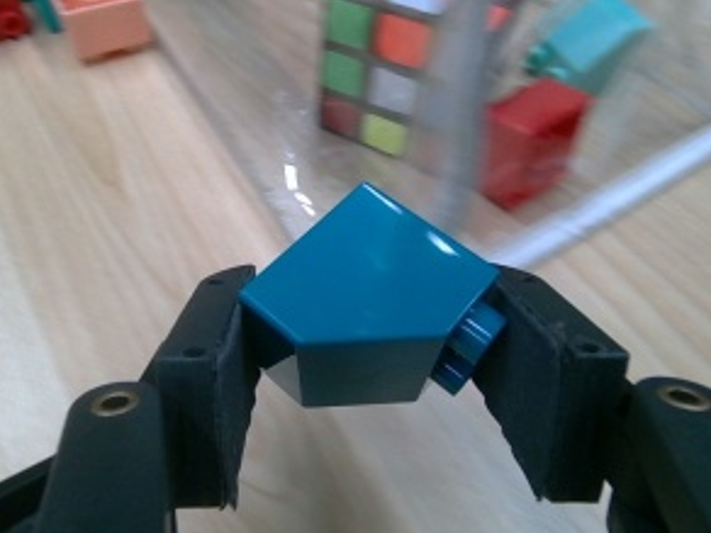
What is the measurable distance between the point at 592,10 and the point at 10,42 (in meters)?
0.248

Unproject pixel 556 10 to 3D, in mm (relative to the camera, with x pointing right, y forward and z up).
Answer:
(102, 276, 131)

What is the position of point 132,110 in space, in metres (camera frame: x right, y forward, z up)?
(-0.087, 0.203, 0.061)

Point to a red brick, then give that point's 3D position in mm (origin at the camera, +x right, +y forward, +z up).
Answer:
(532, 135), at (55, 169, 41)

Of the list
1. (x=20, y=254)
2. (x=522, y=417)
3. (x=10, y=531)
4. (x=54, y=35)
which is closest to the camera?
(x=10, y=531)

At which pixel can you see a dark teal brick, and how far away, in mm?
[368, 295], 85 mm

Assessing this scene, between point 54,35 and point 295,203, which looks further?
point 54,35

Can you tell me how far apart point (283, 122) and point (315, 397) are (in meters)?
0.140

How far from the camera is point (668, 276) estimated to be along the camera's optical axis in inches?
7.24

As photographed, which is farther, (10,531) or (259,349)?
(259,349)

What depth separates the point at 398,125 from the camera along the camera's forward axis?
189 millimetres

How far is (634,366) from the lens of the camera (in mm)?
162

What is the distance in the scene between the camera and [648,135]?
225 mm

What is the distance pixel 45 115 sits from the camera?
19.6 centimetres

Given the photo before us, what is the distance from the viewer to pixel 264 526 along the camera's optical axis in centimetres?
12.5

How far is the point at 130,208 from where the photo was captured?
6.89 inches

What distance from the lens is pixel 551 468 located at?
0.075m

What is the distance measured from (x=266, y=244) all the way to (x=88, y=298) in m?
0.056

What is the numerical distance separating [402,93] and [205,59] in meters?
0.099
